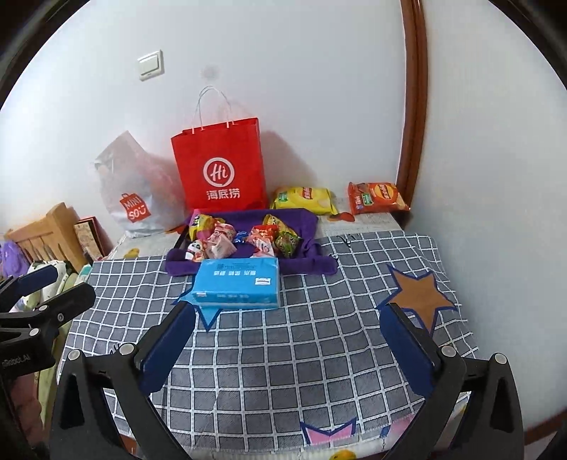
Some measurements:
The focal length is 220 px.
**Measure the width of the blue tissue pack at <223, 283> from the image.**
9.3 centimetres

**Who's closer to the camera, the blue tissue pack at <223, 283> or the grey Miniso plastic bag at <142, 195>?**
The blue tissue pack

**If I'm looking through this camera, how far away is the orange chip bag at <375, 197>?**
62.5 centimetres

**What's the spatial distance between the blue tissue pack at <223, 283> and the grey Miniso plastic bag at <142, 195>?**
36.6 centimetres

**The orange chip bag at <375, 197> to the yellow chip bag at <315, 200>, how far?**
18.8 centimetres

